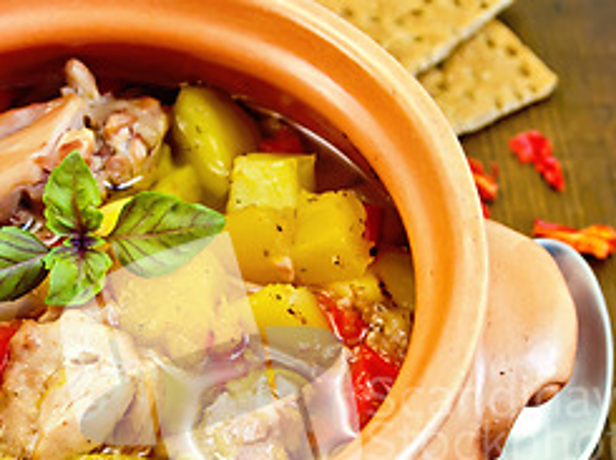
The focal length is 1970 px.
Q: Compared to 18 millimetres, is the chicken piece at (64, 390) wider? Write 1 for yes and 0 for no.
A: 1
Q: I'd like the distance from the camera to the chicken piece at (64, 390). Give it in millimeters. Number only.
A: 407
